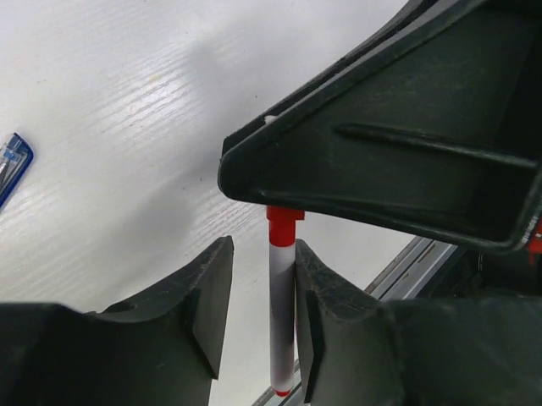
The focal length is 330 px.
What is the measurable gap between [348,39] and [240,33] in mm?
93

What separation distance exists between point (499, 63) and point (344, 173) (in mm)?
45

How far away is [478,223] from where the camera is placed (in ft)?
0.289

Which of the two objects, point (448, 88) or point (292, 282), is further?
point (292, 282)

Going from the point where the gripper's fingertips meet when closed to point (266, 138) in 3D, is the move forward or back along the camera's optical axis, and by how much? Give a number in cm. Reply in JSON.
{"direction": "back", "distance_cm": 6.4}

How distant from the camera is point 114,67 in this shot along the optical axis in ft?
0.600

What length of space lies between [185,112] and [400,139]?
0.502ft

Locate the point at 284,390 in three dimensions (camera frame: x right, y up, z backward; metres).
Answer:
(0.004, -0.076, -0.136)

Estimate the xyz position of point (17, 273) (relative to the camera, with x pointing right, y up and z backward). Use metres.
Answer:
(-0.131, -0.034, -0.168)

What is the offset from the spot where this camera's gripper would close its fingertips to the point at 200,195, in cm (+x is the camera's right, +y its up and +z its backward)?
(-4.1, 2.4, -6.1)

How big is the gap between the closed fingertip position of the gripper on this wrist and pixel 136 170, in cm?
9.3

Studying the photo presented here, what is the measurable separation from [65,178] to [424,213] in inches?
6.90

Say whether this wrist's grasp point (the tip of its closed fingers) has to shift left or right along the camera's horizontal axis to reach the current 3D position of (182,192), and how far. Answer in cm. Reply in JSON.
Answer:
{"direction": "left", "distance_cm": 5.0}

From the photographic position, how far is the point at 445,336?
0.032 meters

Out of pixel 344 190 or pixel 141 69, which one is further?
pixel 141 69

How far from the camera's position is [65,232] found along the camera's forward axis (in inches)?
6.97

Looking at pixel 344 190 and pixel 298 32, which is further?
pixel 298 32

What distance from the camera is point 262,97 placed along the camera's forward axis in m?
0.227

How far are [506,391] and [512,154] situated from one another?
7.0 cm

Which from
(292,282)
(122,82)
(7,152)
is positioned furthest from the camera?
(122,82)

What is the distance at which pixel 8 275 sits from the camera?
16.6 centimetres

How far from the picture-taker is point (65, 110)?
6.82 inches

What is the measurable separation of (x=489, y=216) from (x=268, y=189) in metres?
0.059

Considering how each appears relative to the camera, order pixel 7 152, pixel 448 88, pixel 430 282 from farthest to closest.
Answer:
pixel 430 282
pixel 7 152
pixel 448 88

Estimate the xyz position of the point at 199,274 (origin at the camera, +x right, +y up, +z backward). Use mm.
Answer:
(-23, -21, -103)

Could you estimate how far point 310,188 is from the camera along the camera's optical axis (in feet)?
0.299

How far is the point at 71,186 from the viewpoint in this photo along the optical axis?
17.7 centimetres
